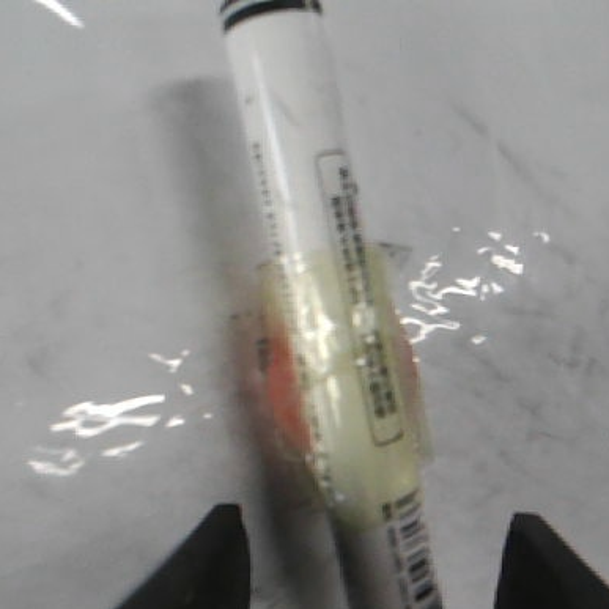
Relative to the jaws and in their own frame, the marker pen seen at (x=329, y=362) is 0.6 cm to the left, 3.1 cm up and 0.4 cm forward.
